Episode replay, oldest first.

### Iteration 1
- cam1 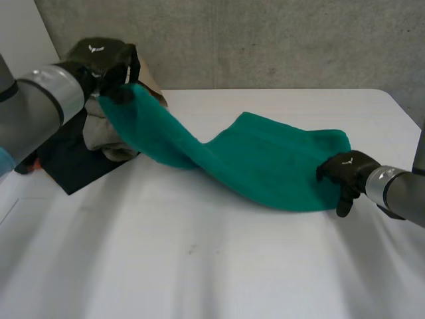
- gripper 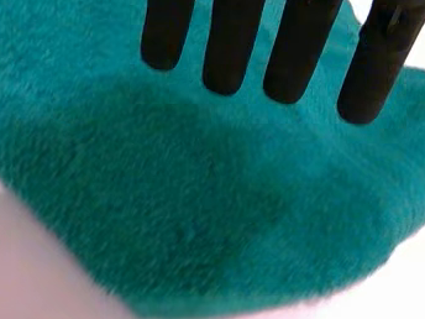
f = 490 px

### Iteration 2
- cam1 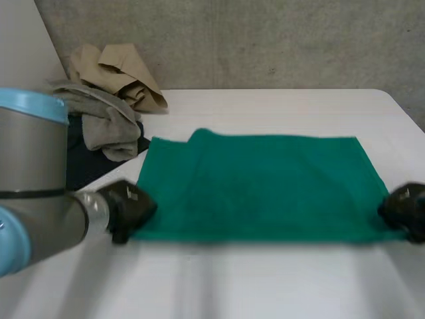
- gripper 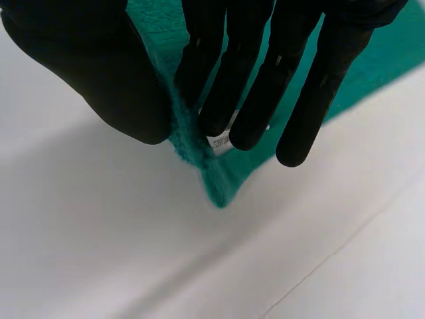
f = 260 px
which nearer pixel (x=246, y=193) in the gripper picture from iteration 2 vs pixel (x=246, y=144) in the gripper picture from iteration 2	pixel (x=246, y=144) in the gripper picture from iteration 2
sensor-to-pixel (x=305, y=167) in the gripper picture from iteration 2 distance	22 centimeters
